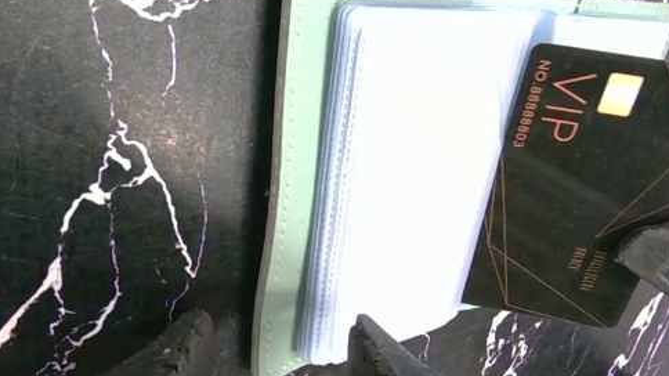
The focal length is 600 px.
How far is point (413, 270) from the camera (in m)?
0.171
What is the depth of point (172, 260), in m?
0.138
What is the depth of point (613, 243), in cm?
18.0
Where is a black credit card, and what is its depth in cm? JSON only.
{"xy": [617, 114], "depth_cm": 16.2}
